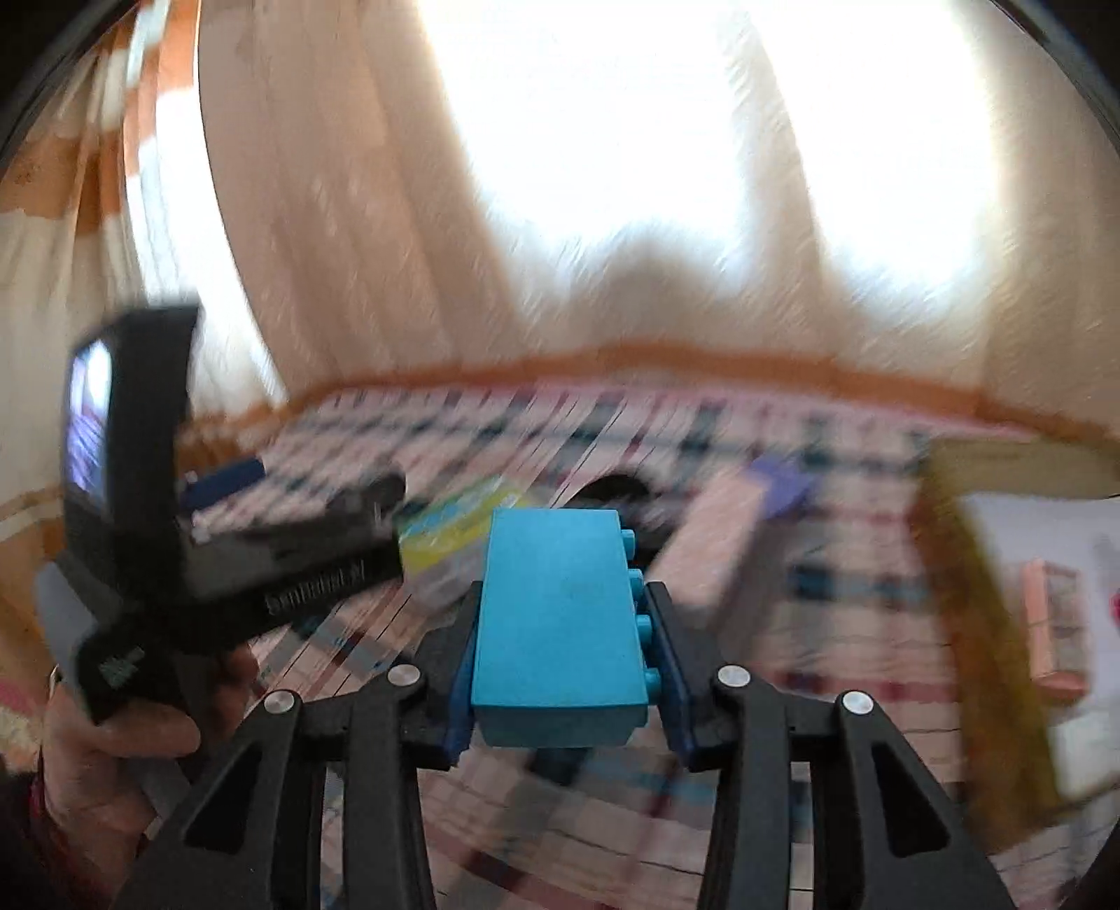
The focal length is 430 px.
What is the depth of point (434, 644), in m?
0.089
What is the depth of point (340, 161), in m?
0.318
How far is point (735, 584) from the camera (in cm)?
15.7
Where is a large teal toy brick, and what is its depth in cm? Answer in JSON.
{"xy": [558, 659], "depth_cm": 9.0}
